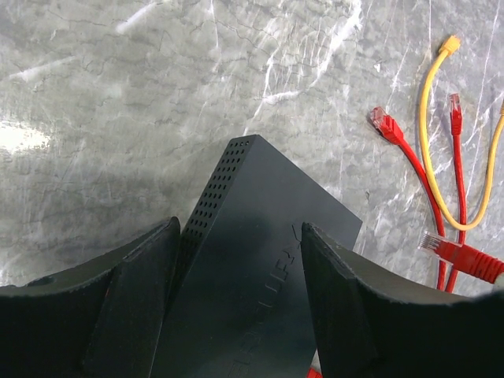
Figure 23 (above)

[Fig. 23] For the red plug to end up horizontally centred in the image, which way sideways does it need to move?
left
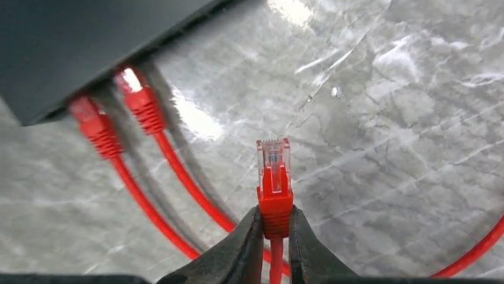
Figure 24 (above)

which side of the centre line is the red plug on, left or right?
left
